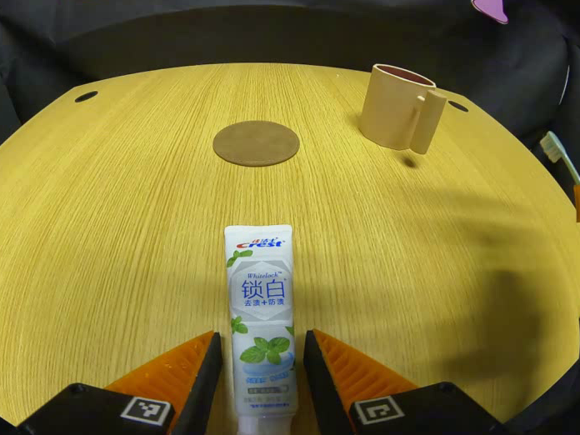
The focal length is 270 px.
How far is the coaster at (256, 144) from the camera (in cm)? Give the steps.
Actual size ≈ 8.9 cm
Opposite edges: (212, 143), (299, 143)
Size in pixels = 299 - 212 = 87 px
Depth = focal length × actual size / size in pixels = 270 × 8.9 / 87 = 27.6 cm
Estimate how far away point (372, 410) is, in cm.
6.2
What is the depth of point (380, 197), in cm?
21.6
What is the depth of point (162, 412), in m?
0.061
